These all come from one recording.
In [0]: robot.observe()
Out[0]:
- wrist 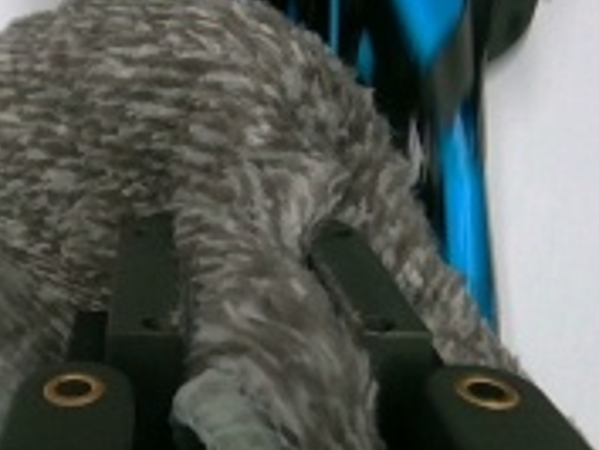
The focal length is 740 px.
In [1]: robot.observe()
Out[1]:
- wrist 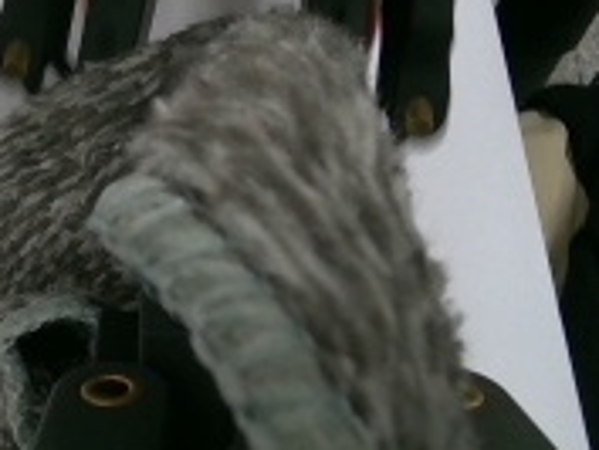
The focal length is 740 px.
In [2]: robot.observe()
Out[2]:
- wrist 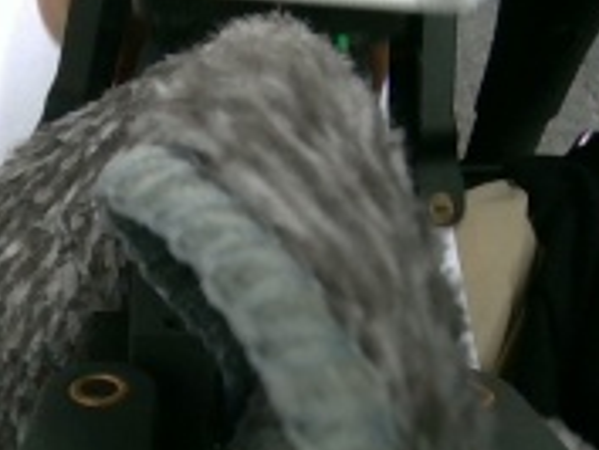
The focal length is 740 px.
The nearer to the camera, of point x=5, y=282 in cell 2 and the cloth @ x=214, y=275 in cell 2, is the cloth @ x=214, y=275 in cell 2.
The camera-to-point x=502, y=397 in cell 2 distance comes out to 8.3 cm.
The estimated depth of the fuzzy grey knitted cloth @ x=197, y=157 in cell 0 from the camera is 9.5 cm.
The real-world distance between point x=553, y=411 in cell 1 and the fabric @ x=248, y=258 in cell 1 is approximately 15.6 cm.
